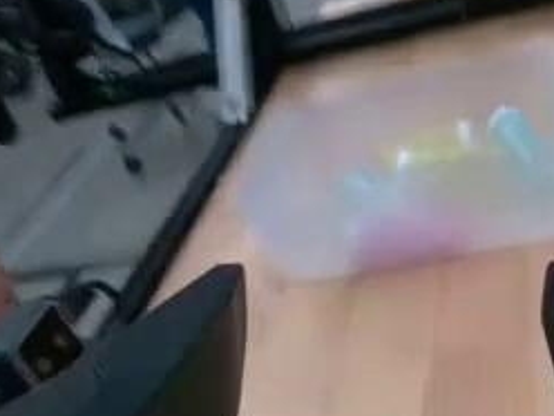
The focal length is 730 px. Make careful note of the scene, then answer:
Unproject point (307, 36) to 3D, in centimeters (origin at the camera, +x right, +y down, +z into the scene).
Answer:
(3.3, -17.8, 74.3)

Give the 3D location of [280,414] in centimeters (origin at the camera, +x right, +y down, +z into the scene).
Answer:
(0.3, 9.8, 34.9)

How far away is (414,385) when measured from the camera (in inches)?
13.02

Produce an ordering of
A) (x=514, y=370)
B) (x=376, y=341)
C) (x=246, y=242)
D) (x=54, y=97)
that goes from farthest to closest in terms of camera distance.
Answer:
1. (x=54, y=97)
2. (x=246, y=242)
3. (x=376, y=341)
4. (x=514, y=370)

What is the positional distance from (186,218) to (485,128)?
224mm

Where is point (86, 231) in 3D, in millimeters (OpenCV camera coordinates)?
(-562, 67, 2220)

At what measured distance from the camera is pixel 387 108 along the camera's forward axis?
50.5cm

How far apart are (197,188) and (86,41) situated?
336 mm

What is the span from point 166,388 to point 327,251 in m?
0.339

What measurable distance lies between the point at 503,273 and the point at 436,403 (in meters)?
0.087

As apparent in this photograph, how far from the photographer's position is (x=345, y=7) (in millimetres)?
852

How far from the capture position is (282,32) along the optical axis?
728 mm

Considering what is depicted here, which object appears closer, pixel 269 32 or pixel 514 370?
pixel 514 370

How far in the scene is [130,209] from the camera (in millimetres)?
2243

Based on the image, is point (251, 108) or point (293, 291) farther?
point (251, 108)

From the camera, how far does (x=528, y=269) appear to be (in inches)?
14.30

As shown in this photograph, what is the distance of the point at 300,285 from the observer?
0.426 metres

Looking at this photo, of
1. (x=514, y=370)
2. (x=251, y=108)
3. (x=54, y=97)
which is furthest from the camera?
(x=54, y=97)

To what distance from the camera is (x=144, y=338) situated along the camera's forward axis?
0.259ft

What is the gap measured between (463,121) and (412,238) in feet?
0.388

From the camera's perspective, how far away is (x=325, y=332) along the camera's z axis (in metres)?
0.384

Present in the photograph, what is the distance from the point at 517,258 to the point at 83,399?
0.340 metres
